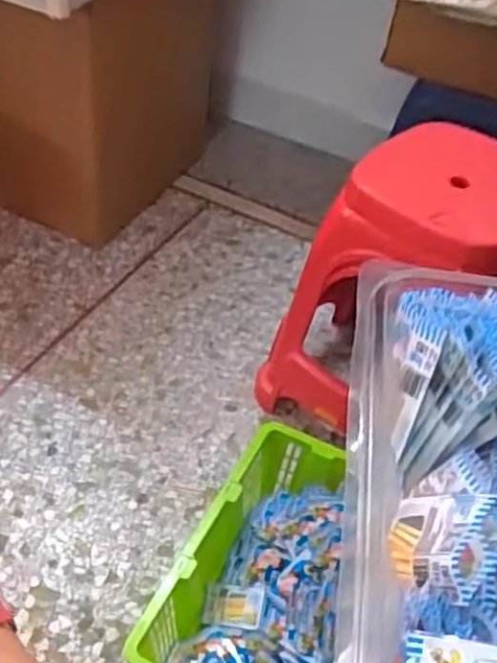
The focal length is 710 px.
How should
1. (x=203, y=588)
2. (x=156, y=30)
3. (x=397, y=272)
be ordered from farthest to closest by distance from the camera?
(x=156, y=30)
(x=203, y=588)
(x=397, y=272)

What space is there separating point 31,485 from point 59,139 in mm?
823

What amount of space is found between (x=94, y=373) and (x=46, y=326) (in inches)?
6.92

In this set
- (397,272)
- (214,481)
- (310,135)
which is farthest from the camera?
(310,135)

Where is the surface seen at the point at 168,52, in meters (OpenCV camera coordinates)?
(-0.182, -0.571, 1.609)

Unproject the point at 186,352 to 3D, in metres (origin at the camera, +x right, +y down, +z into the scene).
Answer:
(-0.134, 0.050, 1.493)

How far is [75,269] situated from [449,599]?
136.4 centimetres

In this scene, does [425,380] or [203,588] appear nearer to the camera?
[425,380]

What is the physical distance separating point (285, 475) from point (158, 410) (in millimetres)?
298

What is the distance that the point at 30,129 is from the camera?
5.372 ft

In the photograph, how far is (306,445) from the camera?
1180 millimetres

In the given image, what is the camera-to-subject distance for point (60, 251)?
1.636 m

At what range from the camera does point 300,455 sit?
118.7 centimetres

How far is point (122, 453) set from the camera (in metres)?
1.295

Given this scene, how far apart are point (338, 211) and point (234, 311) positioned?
46.0 cm

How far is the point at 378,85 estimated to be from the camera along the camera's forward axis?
162.2cm

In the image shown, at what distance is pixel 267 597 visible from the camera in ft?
3.468

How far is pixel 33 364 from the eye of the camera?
1419mm

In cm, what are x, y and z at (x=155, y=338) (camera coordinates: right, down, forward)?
(-19.9, 2.0, 150.3)

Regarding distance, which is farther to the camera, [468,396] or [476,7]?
[476,7]

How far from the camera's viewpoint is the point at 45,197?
174.7 centimetres

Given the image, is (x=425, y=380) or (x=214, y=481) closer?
(x=425, y=380)

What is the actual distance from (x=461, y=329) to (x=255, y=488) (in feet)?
2.794
